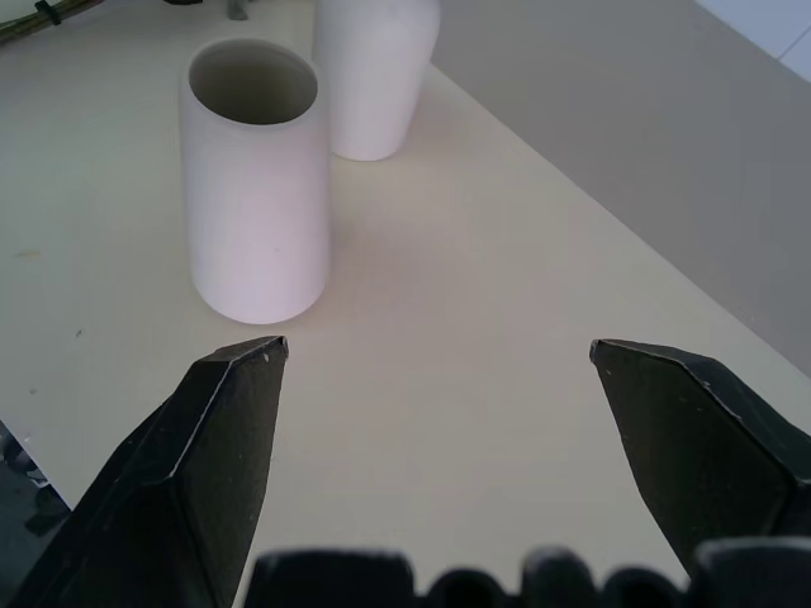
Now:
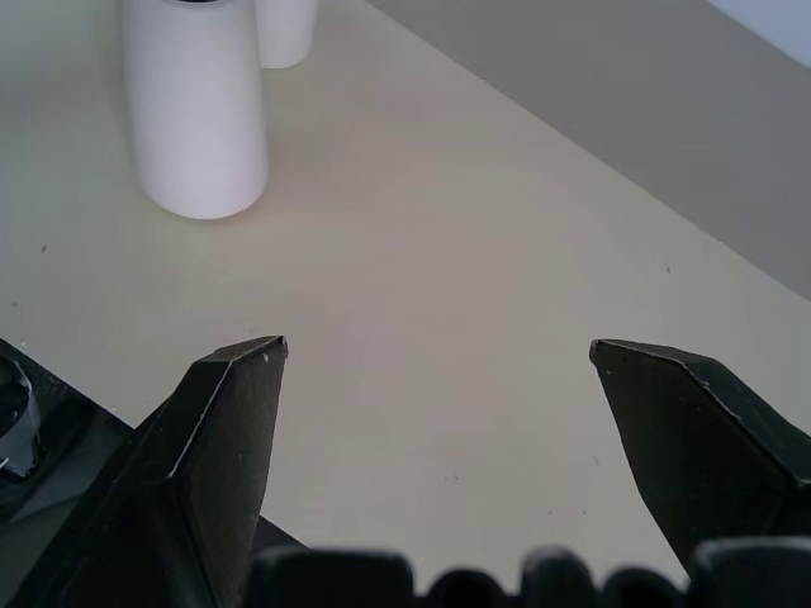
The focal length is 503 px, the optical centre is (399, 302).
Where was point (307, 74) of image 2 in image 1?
[395, 168]
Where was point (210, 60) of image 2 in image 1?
[274, 177]
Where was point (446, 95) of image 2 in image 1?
[543, 203]
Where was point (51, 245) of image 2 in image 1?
[94, 330]
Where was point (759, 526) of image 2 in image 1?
on the gripper
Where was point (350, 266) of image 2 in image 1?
[402, 394]
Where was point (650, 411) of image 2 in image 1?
on the gripper
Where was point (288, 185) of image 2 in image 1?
[351, 290]
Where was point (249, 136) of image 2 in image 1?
[311, 246]
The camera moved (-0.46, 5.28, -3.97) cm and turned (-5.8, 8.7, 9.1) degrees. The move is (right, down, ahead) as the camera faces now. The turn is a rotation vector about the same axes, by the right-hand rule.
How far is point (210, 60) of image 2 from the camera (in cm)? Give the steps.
Same point in image 1: (274, 177)
Lens distortion: small
Without the rotation = (274, 177) rotated by (5.8, -8.7, -9.1) degrees = (160, 143)
Shift in y = 143 - 60 = 83 px
Pixels from centre = 143 - 302 = -159 px
Depth = (focal length · move down - pixels from centre · move ahead) / shift = (503 · 5.28 - (-159) · (-3.97)) / 83 = (2655.84 - 631.23) / 83 = 2024.61 / 83 = 24.4 cm
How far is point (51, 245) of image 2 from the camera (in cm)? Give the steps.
Same point in image 1: (94, 330)
Lens distortion: small
Without the rotation = (94, 330) rotated by (5.8, -8.7, -9.1) degrees = (-14, 339)
Shift in y = 339 - 245 = 94 px
Pixels from centre = 339 - 302 = 37 px
Depth = (focal length · move down - pixels from centre · move ahead) / shift = (503 · 5.28 - 37 · (-3.97)) / 94 = (2655.84 - (-146.89)) / 94 = 2802.73 / 94 = 29.8 cm
